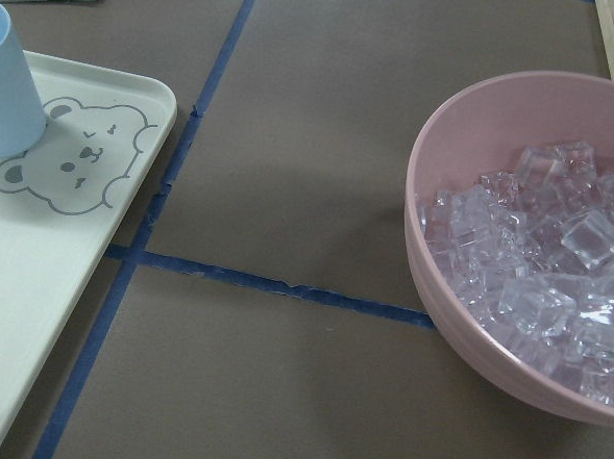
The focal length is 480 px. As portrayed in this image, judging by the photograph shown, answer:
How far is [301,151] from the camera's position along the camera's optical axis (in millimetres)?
366

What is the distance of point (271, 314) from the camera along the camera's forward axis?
0.971 ft

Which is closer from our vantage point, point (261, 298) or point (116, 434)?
point (116, 434)

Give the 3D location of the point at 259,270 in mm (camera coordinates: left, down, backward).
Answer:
(31, 26, -312)

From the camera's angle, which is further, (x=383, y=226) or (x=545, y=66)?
(x=545, y=66)

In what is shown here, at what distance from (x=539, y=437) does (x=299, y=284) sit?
16.3 centimetres

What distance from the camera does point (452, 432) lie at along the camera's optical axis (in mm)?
266

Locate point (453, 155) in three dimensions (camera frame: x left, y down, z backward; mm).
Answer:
(-88, -44, -289)

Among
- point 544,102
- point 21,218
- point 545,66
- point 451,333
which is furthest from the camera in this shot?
point 545,66

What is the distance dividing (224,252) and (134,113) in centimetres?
14.2

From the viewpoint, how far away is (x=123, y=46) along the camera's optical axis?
1.365 ft

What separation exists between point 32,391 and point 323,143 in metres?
0.248

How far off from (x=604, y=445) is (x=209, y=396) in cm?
22.3

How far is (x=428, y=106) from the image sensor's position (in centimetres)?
40.0

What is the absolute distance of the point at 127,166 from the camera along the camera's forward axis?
34.8 centimetres

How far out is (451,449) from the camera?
0.261m

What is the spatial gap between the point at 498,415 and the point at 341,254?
133 millimetres

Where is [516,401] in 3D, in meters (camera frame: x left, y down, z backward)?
(-0.121, 0.100, -0.277)

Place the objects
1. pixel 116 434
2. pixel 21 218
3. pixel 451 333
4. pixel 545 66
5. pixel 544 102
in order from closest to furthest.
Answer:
pixel 451 333 → pixel 116 434 → pixel 544 102 → pixel 21 218 → pixel 545 66

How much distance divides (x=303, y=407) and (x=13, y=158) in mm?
264

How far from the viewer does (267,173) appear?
353 millimetres

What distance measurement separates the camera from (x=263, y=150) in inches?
14.35

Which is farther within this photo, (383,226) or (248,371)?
(383,226)
